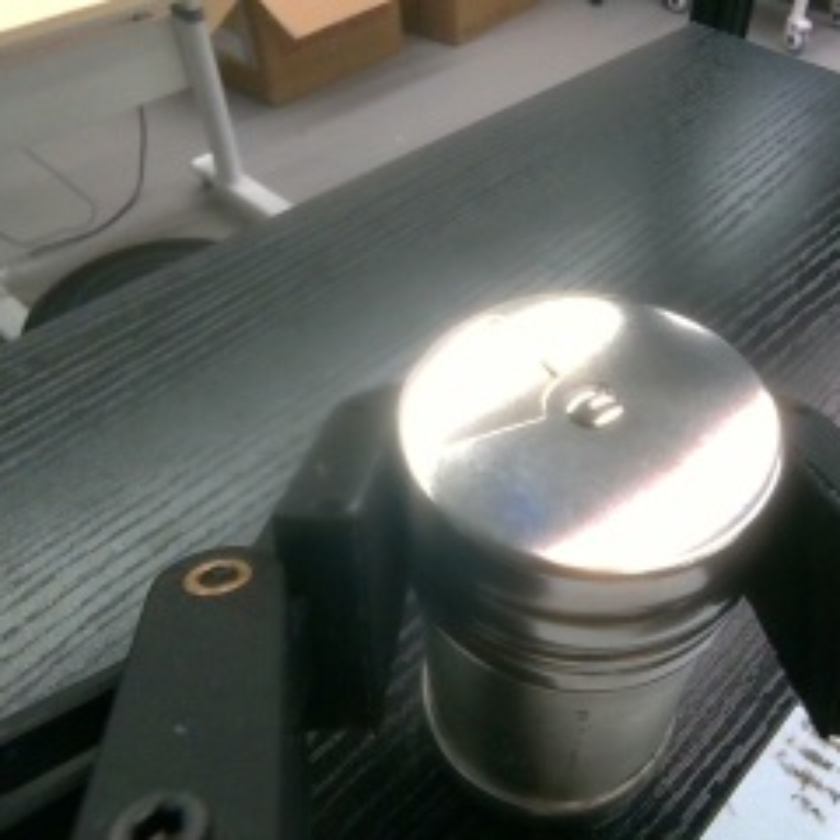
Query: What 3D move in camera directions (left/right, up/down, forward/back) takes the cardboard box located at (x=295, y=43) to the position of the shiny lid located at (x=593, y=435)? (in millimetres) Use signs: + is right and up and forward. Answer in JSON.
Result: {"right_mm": 547, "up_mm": -1021, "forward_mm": -1975}
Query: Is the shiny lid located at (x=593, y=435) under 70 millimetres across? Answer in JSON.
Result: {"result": true}
